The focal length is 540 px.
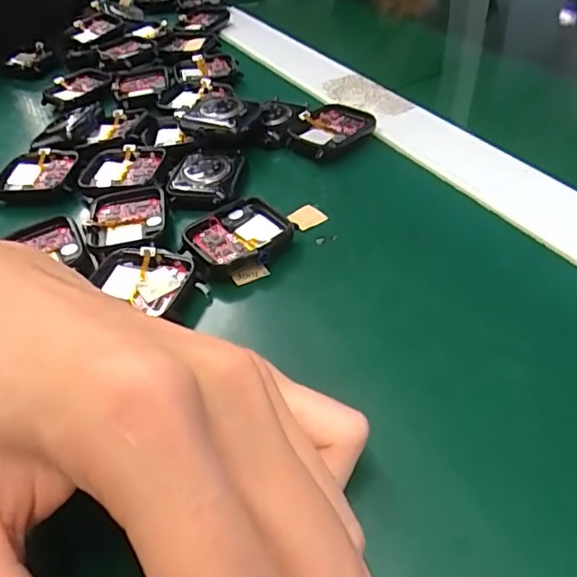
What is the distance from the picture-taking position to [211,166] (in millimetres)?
281

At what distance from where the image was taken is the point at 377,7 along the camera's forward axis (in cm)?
144.9

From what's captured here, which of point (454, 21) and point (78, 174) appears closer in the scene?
point (78, 174)

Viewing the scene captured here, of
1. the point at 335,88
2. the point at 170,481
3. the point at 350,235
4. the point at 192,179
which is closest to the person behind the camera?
the point at 170,481

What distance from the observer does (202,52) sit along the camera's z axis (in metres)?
0.395

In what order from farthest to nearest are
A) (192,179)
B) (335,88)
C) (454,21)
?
1. (454,21)
2. (335,88)
3. (192,179)

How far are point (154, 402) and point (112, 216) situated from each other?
0.179 metres

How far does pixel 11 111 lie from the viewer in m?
0.385

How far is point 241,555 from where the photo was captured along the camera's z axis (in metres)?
0.093

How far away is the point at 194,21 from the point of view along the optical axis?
450 millimetres

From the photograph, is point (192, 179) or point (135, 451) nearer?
point (135, 451)

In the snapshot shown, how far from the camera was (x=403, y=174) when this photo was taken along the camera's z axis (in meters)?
0.274

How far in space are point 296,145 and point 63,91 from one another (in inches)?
7.38

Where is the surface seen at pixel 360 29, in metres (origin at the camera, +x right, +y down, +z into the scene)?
(0.200, -0.724, 1.514)

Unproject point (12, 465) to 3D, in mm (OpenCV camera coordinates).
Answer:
(-59, 38, 115)

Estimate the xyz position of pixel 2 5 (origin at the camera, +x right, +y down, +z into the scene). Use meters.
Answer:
(-0.213, -0.210, 0.402)

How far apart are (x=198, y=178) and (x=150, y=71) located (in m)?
0.151

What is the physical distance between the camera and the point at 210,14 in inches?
17.68

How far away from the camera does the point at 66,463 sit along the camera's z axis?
4.03 inches

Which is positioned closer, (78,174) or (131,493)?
(131,493)

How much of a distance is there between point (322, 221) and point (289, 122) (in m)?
0.084

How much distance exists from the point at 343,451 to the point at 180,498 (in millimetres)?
64

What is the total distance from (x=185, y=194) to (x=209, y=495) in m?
0.194
